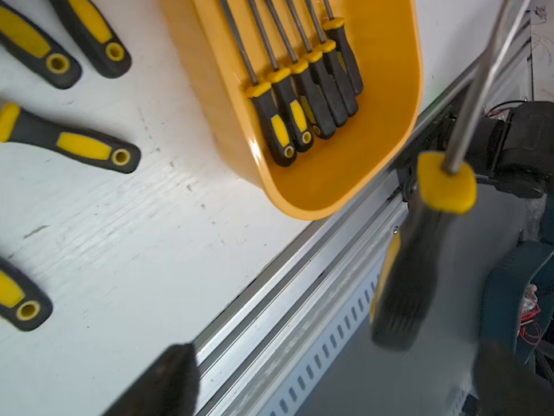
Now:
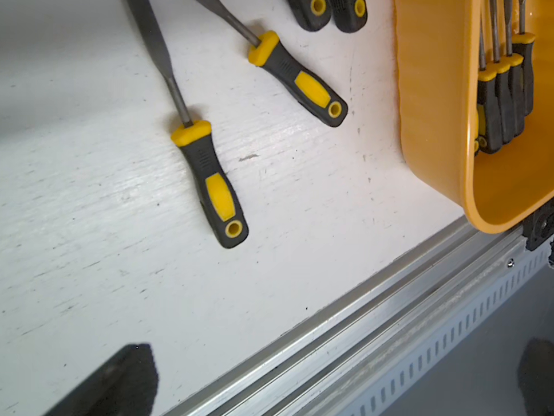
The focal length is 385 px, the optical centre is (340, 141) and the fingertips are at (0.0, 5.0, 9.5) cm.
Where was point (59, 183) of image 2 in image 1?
out of view
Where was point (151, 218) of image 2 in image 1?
out of view
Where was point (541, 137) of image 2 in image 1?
[375, 110]
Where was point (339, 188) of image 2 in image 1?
[168, 225]
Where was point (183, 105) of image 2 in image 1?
out of view
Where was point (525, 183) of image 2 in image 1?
[358, 159]
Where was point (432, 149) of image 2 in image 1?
[242, 163]
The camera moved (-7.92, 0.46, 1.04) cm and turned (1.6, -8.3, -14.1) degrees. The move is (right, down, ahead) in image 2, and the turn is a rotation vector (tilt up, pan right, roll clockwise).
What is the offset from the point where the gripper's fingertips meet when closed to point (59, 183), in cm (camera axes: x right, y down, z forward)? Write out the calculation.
In image 1: out of view, so can't triangulate
Depth ~ 15.0 cm
Right of the camera = (x - centre x) * depth / focal length = (59 - 340) * 15.0 / 385 = -10.9 cm
Down from the camera = (y - centre y) * depth / focal length = (183 - 141) * 15.0 / 385 = 1.6 cm
From the fingertips = (right, down, depth) - fingertips = (-10.9, 1.6, 15.0) - (0.0, 5.0, 9.5) = (-10.9, -3.4, 5.5) cm
If I closed now, would that point be between the fingertips? no
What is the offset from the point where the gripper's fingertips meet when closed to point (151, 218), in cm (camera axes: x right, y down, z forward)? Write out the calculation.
In image 1: out of view, so can't triangulate
Depth ~ 17.5 cm
Right of the camera ~ -8.6 cm
Down from the camera ~ 3.2 cm
From the fingertips = (right, down, depth) - fingertips = (-8.6, 3.2, 17.5) - (0.0, 5.0, 9.5) = (-8.6, -1.8, 8.0) cm
If I closed now, would that point be between the fingertips? no
